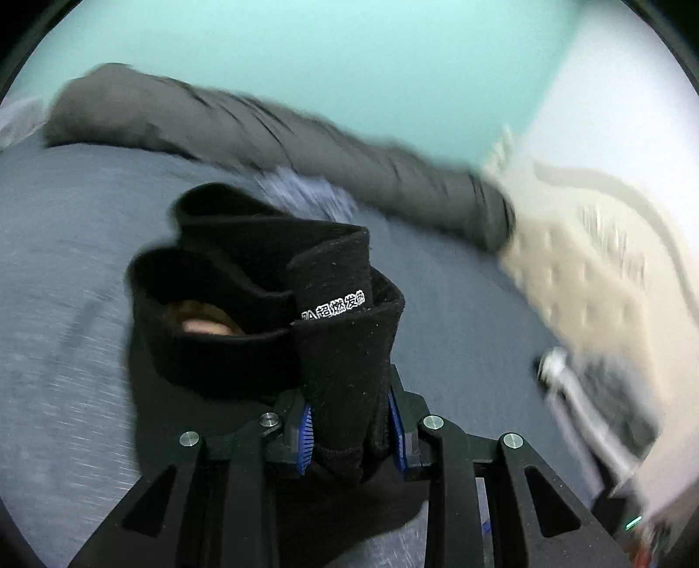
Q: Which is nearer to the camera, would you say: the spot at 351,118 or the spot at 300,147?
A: That's the spot at 300,147.
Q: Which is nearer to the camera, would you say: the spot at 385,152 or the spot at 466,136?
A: That's the spot at 385,152.
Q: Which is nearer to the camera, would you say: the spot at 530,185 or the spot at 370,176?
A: That's the spot at 370,176.
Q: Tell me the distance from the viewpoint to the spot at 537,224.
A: I'd say 32.2 inches.
